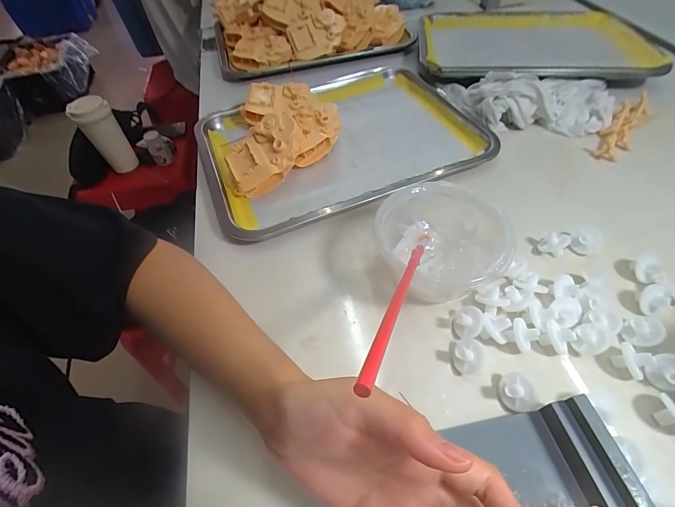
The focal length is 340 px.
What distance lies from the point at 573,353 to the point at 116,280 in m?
0.395

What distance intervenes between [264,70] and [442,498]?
0.627 meters

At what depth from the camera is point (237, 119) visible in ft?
1.608

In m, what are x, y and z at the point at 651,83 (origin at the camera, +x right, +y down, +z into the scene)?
(0.453, -0.246, 0.488)

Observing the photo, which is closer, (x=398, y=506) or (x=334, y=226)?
(x=398, y=506)

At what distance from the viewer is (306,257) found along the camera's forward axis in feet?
1.162

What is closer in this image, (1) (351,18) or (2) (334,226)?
(2) (334,226)

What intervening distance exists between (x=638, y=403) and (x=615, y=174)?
11.00 inches

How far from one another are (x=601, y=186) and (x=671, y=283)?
5.77 inches

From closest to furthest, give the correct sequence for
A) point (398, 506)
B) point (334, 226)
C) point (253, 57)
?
point (398, 506), point (334, 226), point (253, 57)

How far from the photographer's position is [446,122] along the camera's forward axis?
18.91 inches

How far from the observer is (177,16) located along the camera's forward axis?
3.148 ft

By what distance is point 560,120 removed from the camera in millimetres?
456

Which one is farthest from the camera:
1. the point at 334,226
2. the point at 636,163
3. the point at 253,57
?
the point at 253,57

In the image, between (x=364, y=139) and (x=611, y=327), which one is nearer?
(x=611, y=327)

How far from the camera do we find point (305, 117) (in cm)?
44.8

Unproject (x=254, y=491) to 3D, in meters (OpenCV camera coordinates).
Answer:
(-0.057, 0.165, 0.235)

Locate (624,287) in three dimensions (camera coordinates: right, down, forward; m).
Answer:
(0.269, 0.032, 0.317)

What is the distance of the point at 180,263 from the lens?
288mm

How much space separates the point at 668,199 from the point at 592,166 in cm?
8.3

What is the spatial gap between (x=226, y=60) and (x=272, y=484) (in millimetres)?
634

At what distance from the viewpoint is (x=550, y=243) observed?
0.333 meters

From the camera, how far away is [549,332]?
0.281m
